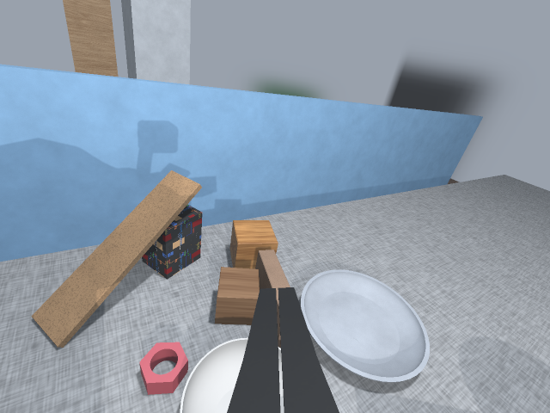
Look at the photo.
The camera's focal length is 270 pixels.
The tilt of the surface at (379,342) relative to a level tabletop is 0 degrees.
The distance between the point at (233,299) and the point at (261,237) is 4.3 in.
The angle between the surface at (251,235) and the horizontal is 0 degrees.
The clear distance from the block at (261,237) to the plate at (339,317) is 2.3 in.
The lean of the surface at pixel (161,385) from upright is 2 degrees.
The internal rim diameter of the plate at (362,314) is 6.1 in.
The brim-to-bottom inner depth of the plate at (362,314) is 0.7 in.
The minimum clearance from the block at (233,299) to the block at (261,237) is 1.4 in.
